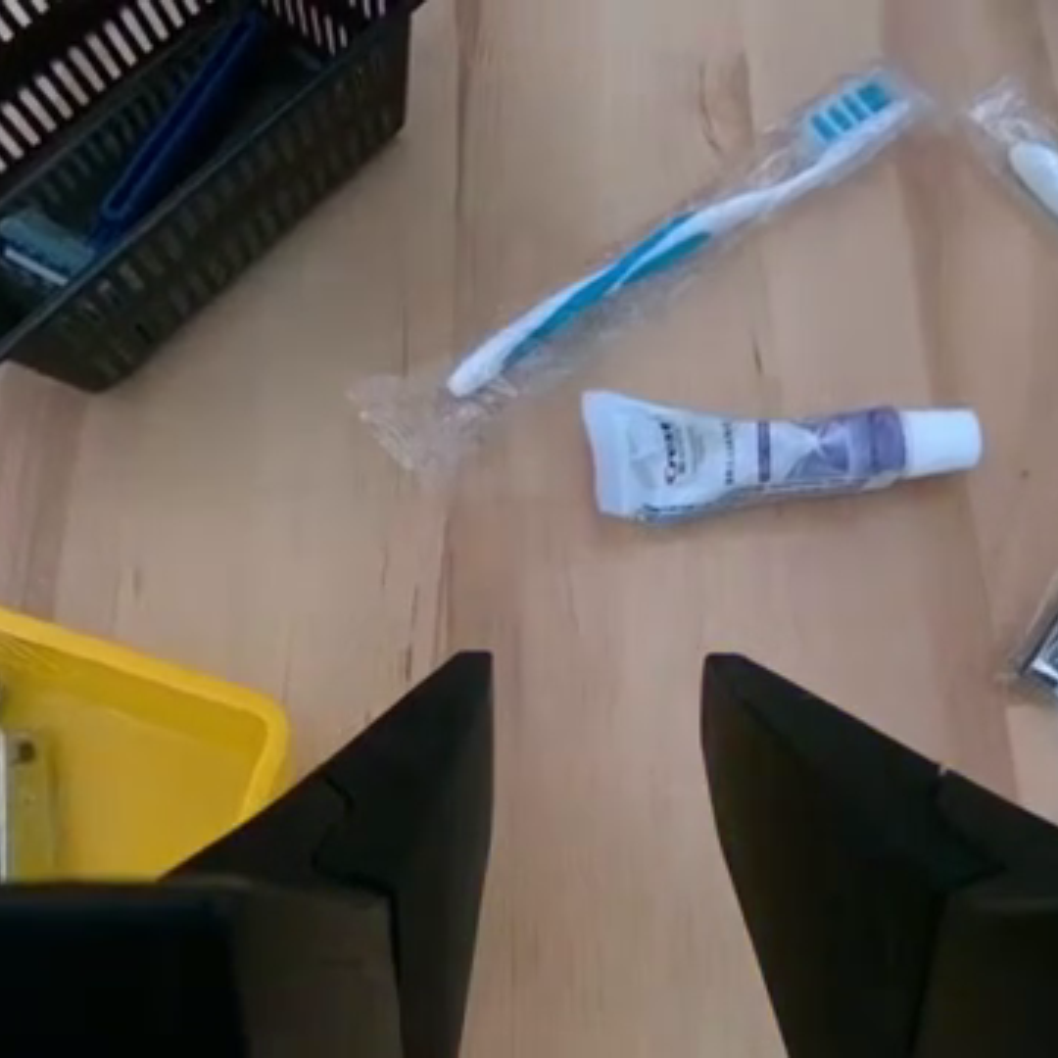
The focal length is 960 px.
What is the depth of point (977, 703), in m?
0.233
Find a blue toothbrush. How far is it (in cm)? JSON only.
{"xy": [865, 116], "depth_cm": 27.5}
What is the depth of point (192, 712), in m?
0.215
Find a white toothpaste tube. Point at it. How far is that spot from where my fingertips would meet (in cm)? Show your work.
Where the fingertips would meet: pixel (604, 704), depth: about 11.0 cm
White toothpaste tube: pixel (689, 465), depth: about 24.4 cm
Forward = object depth - fingertip depth = 24.4 - 11.0 = 13.4 cm
Right of the fingertips: about 3.4 cm
Down from the fingertips: about -3.8 cm
Straight-line distance = sqrt(forward^2 + right^2 + down^2) = sqrt(13.4^2 + 3.4^2 + (-3.8)^2) = 14.3 cm
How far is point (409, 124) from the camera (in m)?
0.303
